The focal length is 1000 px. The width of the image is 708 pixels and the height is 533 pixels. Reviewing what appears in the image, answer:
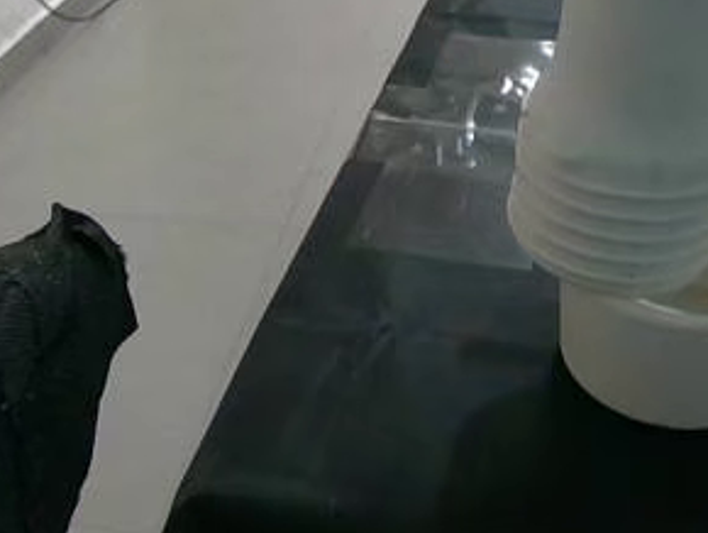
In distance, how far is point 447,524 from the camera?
0.704ft

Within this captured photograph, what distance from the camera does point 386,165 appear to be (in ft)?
1.073

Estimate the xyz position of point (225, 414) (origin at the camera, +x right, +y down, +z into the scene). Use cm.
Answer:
(-3.1, 3.5, 24.7)

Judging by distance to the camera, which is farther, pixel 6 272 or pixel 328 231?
pixel 328 231

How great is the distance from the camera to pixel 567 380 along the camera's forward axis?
0.244 metres

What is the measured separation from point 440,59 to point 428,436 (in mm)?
197

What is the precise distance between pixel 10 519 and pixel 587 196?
0.475 ft

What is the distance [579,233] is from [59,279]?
136 mm

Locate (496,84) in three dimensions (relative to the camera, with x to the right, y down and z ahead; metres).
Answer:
(0.053, -0.068, 0.365)

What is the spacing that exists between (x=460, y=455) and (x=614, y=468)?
1.32 inches

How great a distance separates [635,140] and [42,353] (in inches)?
5.36

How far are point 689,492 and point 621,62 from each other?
9.5cm

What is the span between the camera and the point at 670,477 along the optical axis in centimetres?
22.1

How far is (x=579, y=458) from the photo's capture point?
22.6 centimetres

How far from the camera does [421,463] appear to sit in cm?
22.5

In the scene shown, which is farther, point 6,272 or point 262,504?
point 262,504

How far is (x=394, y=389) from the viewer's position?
242mm

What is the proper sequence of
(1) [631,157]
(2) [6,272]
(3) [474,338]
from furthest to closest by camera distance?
(3) [474,338], (1) [631,157], (2) [6,272]

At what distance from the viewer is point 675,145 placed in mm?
188

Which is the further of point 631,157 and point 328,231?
point 328,231

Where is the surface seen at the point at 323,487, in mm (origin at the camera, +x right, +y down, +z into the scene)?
(-7, 47, 222)

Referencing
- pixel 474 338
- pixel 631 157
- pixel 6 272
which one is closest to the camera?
pixel 6 272

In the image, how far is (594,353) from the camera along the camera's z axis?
227 mm
